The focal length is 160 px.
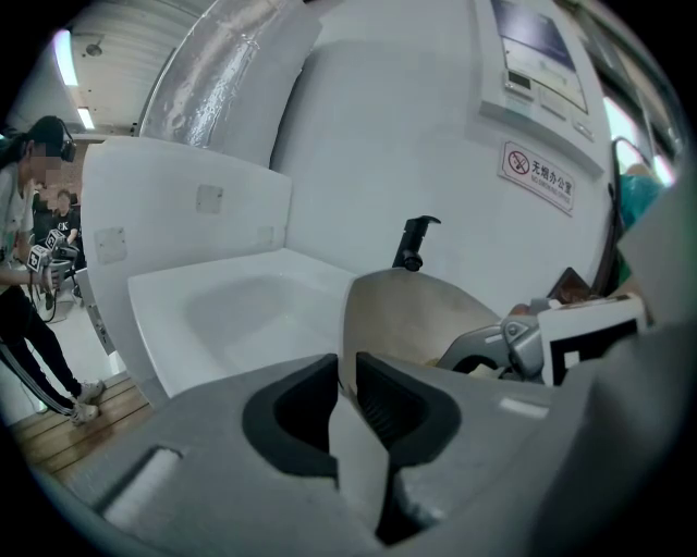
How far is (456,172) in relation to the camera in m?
0.32

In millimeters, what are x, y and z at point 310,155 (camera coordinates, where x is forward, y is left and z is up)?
(435, 110, 371)

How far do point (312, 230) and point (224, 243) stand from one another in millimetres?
245

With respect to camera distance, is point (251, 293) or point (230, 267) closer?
point (251, 293)

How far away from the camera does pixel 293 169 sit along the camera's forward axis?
0.46 meters

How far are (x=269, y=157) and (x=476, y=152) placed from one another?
22.57 inches

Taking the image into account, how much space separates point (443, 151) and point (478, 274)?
0.32 meters

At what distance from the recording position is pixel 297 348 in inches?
8.77

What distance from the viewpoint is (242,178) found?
323 mm

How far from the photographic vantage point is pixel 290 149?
0.45 metres

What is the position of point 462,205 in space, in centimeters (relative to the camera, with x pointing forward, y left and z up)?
(33.1, -27.9, 16.9)

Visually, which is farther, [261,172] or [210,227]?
[261,172]

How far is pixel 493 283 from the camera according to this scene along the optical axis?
0.33m

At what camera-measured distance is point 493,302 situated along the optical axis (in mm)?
340

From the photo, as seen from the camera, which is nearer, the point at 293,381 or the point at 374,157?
the point at 293,381

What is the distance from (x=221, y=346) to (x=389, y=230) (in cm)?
40.9

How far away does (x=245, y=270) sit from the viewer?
31.4cm
